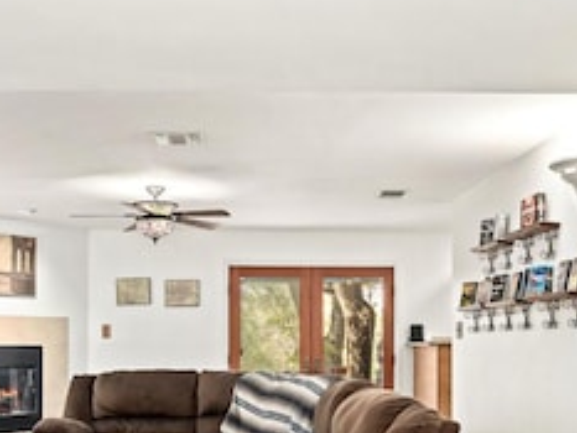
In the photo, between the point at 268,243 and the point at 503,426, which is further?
the point at 268,243

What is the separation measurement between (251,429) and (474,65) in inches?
119

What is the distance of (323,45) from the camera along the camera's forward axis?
4.08 metres

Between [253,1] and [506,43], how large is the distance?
3.58ft

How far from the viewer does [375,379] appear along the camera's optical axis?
30.7 ft

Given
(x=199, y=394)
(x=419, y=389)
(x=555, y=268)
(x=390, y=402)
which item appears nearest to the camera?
(x=390, y=402)

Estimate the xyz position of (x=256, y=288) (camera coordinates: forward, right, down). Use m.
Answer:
(9.39, -0.33, 0.74)

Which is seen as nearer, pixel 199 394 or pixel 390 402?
pixel 390 402

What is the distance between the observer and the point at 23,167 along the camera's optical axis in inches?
238

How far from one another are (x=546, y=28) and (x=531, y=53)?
15 cm

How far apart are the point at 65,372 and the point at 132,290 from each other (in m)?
1.04

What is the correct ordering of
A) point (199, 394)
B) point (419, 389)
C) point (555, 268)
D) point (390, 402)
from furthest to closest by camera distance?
point (419, 389) → point (199, 394) → point (555, 268) → point (390, 402)

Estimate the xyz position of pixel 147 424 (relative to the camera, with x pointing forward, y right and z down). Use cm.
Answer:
(657, -103, 152)

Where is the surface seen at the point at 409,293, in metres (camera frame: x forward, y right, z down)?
(9.36, 1.23, 0.79)

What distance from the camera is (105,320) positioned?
913 centimetres

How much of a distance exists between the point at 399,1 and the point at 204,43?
0.83 m

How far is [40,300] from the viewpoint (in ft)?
28.8

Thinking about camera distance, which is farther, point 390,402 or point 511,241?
point 511,241

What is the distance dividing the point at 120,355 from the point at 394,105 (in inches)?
215

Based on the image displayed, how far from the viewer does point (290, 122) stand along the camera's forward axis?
4.81 metres

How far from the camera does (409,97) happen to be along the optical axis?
433 cm

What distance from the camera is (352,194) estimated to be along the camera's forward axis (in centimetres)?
709

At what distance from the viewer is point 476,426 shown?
6.35 metres
